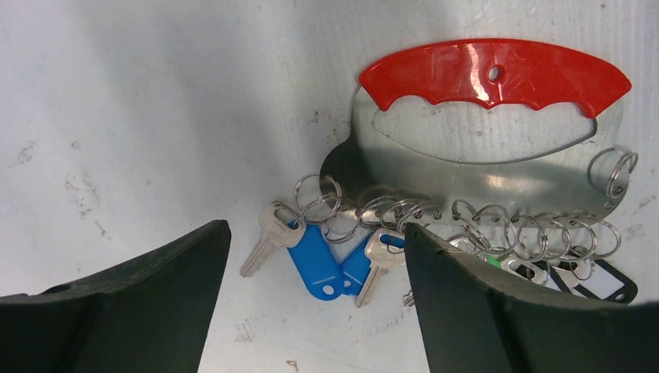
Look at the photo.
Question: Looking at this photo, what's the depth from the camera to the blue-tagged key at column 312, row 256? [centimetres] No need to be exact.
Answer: 18

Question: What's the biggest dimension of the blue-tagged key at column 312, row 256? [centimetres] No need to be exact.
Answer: 4

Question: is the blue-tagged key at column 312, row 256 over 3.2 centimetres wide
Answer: nope

